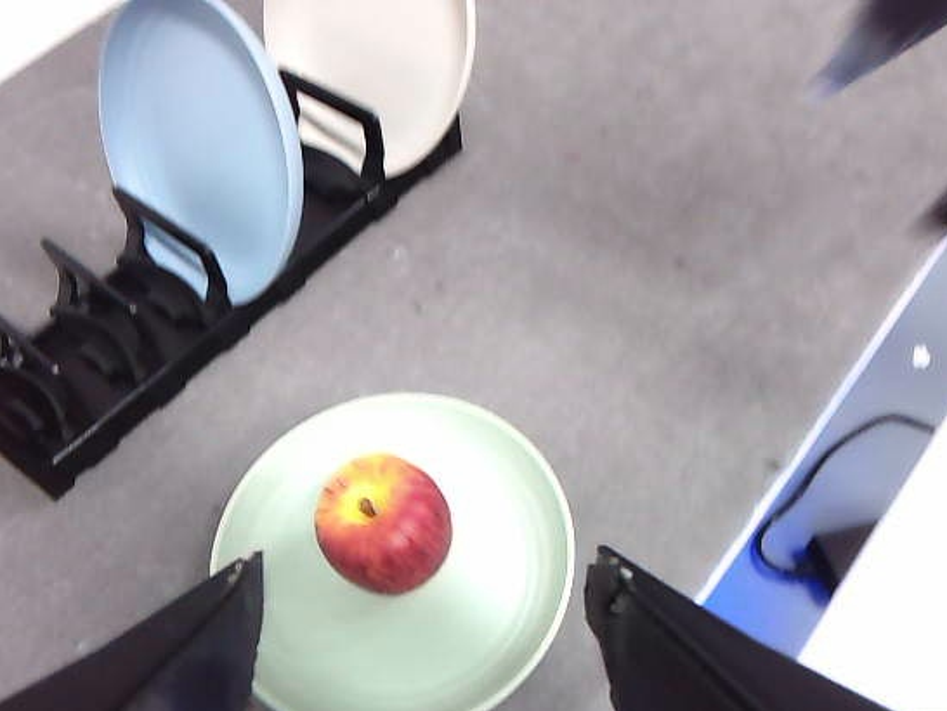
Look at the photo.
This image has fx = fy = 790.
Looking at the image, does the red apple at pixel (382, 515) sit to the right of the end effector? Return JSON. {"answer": false}
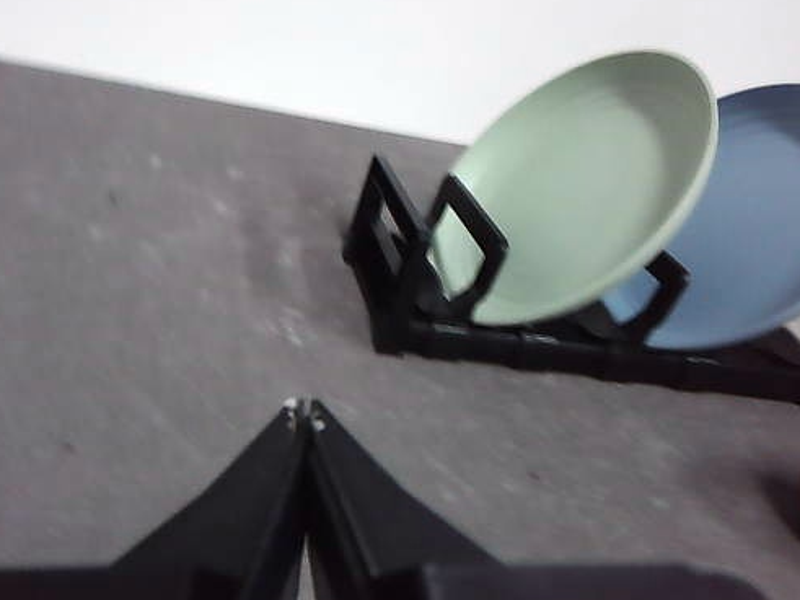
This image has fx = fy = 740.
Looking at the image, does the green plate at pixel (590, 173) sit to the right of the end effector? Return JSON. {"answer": true}
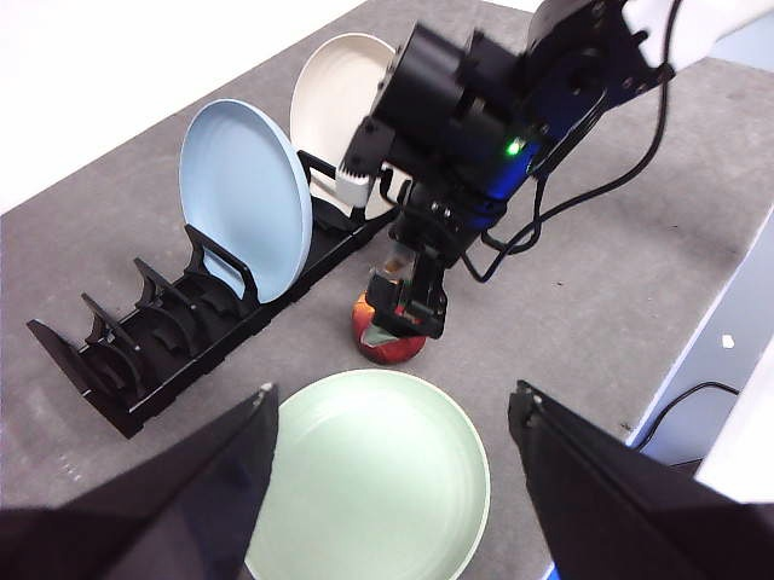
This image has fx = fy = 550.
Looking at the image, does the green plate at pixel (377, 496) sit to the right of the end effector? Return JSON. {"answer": false}
